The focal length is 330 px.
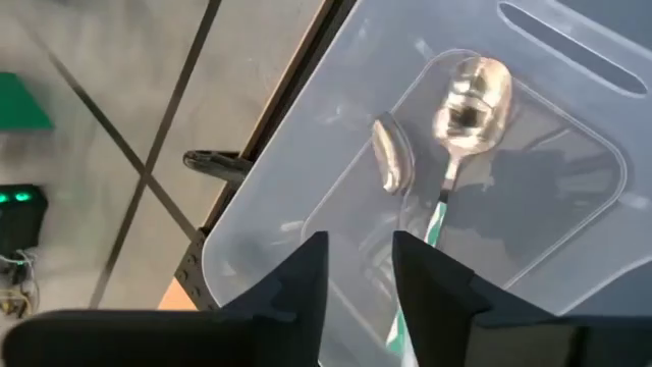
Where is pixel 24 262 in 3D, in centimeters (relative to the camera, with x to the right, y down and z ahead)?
(-241.4, 60.0, 259.4)

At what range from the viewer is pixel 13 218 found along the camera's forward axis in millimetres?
2356

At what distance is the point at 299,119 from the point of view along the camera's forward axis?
0.24 meters

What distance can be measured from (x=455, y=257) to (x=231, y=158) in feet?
0.59

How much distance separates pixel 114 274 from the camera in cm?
199.7

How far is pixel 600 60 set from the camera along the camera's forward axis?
0.15 metres

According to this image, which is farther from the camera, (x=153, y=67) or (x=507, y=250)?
(x=153, y=67)

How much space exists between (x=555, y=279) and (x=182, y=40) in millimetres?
1792

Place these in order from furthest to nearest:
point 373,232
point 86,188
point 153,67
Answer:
point 86,188, point 153,67, point 373,232

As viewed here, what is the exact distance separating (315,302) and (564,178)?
15.4 centimetres

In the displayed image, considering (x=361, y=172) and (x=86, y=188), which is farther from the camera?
(x=86, y=188)

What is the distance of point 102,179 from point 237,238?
2204mm

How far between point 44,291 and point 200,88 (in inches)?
90.78

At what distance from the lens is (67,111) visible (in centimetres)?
222.3

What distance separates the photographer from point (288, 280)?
0.07 metres

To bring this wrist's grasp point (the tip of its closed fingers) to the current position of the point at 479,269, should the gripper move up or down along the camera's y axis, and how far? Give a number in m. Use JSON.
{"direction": "down", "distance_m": 0.028}

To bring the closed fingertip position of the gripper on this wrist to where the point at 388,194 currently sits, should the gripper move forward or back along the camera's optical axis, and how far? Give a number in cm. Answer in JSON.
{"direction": "forward", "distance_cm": 10.2}

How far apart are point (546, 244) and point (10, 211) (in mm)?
3193

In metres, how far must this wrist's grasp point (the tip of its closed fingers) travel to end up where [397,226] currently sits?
0.11

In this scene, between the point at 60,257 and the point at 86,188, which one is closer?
the point at 86,188

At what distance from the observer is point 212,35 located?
146.9cm

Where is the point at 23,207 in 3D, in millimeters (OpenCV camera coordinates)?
(-2204, 148, 2359)

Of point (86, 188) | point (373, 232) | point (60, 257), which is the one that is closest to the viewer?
point (373, 232)

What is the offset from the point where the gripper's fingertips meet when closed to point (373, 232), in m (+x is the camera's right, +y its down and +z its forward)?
(0.019, 0.011, 0.109)

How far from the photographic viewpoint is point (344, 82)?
0.22m

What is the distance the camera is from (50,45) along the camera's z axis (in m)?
2.30

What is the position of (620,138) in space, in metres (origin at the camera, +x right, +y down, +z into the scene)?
(0.137, -0.023, 0.153)
